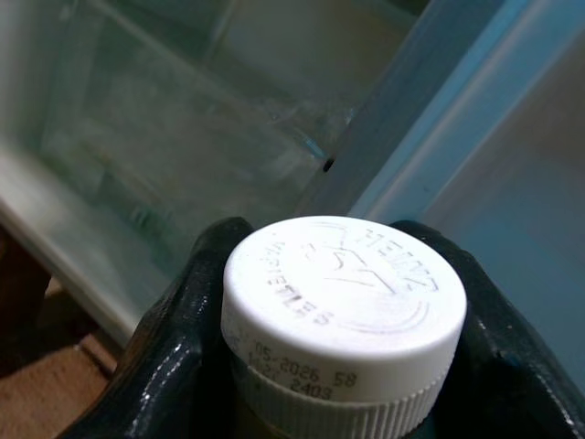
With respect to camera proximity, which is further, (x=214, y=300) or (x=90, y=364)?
(x=90, y=364)

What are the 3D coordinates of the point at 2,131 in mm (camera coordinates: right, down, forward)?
(-358, -104, 452)

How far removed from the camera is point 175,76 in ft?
1.209

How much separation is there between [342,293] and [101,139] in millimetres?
433

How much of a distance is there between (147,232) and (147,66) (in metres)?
0.178

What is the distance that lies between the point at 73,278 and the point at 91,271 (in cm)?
1.8

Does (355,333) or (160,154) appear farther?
(160,154)

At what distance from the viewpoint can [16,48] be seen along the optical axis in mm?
418

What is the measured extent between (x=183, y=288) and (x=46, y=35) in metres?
0.491

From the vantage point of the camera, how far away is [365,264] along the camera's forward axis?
64 mm

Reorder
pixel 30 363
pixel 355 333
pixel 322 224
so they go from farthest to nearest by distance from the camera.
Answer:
pixel 30 363
pixel 322 224
pixel 355 333

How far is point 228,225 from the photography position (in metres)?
0.082

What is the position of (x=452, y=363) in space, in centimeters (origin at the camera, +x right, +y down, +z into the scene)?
(2.7, 2.5, 6.1)

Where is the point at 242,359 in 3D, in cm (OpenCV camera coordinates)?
(-0.8, 2.2, 5.6)

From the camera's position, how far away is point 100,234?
1.344 ft

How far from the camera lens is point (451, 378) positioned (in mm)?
62

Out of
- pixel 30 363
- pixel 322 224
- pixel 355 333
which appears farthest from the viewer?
pixel 30 363

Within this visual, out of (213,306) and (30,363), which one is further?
(30,363)

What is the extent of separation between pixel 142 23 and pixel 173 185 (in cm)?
16.8

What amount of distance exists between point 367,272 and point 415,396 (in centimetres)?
2.0

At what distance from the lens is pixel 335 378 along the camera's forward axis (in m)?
0.051

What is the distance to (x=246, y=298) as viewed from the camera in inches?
2.20

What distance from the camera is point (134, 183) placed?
41.1 cm
